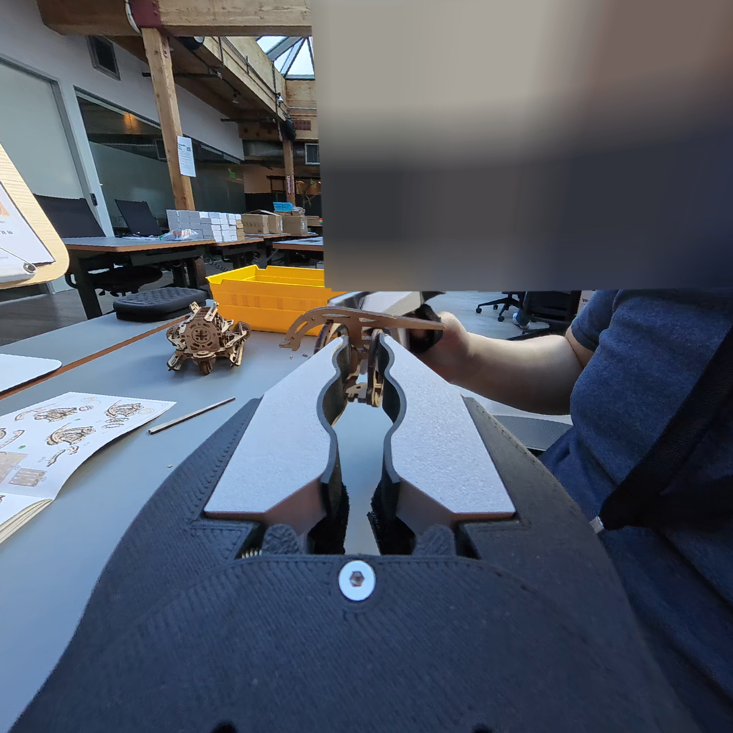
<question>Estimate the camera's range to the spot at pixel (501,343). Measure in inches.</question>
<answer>roughly 14.2 in</answer>
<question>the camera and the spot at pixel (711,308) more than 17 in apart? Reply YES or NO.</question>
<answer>NO</answer>
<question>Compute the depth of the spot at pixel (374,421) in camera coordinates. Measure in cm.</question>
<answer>roughly 36.6 cm</answer>
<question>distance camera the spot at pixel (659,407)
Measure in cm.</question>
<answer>roughly 19.2 cm</answer>
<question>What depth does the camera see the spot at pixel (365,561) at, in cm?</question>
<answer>roughly 5.3 cm</answer>
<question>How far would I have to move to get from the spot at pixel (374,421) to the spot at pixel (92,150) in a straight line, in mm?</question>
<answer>roughly 6389 mm</answer>
